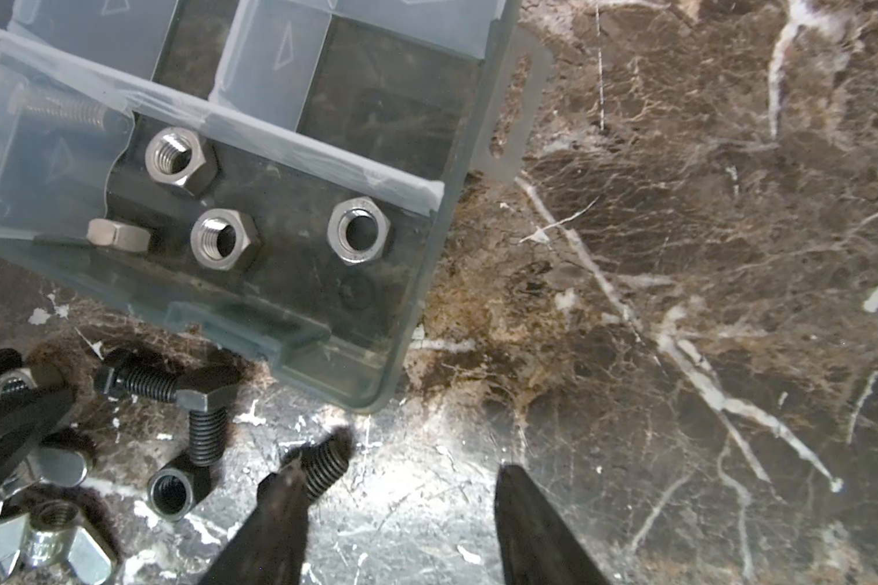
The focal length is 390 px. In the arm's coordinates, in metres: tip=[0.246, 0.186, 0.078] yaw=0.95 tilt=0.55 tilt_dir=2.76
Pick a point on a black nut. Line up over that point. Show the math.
Black nut: pixel (180, 485)
Where the gripper would land: (422, 406)
Gap right in the image: about -0.105 m
Gap up in the image: about -0.034 m
Image right, in the arm's axes = (cos(yaw), sin(yaw)) = (cos(0.95), sin(0.95)) = (0.582, 0.813)
Image up, in the arm's axes = (-sin(yaw), cos(yaw)) = (-0.813, 0.582)
Move = gap right * image right + gap up * image up = -0.105 * (0.582, 0.813) + (-0.034) * (-0.813, 0.582) = (-0.033, -0.105) m
Goal = tip + move = (0.246, 0.186) + (-0.033, -0.105) = (0.213, 0.081) m
Length of the move = sqrt((-0.033)^2 + (-0.105)^2) = 0.110 m
Lined up before the move (within 0.02 m)? 0.110 >= 0.02, so no
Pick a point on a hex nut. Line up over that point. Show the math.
Hex nut: pixel (180, 161)
Where the gripper would land: (422, 406)
Gap right in the image: about -0.106 m
Gap up in the image: about 0.099 m
Image right, in the arm's axes = (cos(yaw), sin(yaw)) = (cos(0.95), sin(0.95)) = (0.582, 0.813)
Image up, in the arm's axes = (-sin(yaw), cos(yaw)) = (-0.813, 0.582)
Move = gap right * image right + gap up * image up = -0.106 * (0.582, 0.813) + 0.099 * (-0.813, 0.582) = (-0.142, -0.029) m
Goal = tip + move = (0.246, 0.186) + (-0.142, -0.029) = (0.104, 0.157) m
Length of the move = sqrt((-0.142)^2 + (-0.029)^2) = 0.145 m
Lined up before the move (within 0.02 m)? 0.145 >= 0.02, so no
